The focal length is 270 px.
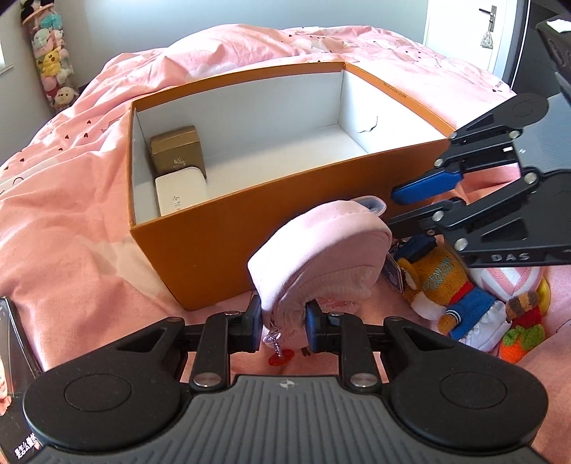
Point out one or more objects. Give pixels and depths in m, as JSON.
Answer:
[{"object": "orange box", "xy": [228, 228], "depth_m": 0.155}, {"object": "pink bedspread", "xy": [71, 199], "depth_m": 0.225}, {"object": "white case", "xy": [182, 194], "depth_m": 0.253}, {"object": "blue outfit", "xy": [470, 310], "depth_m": 0.161}, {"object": "gold box", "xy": [178, 146], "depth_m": 0.267}, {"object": "soft pink pouch", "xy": [317, 250], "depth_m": 0.104}]

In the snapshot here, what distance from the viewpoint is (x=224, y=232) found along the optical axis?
155 mm

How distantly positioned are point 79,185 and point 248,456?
0.342m

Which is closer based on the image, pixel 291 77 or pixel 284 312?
pixel 284 312

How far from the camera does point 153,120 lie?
0.265 metres

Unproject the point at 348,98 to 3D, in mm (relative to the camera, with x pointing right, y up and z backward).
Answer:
(90, 206, -346)

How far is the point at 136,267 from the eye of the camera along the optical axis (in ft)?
0.710

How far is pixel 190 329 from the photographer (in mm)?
92

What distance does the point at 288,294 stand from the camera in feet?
0.368

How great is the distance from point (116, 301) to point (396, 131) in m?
0.339

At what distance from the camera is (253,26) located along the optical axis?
1.995 feet

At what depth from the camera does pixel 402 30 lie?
1689mm

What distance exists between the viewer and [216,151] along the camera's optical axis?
33.8 cm

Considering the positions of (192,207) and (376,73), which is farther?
(376,73)

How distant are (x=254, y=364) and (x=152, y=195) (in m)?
0.181

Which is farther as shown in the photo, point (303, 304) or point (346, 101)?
point (346, 101)

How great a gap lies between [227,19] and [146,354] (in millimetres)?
2075

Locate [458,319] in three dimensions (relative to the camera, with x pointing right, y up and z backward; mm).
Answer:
(126, -59, -159)
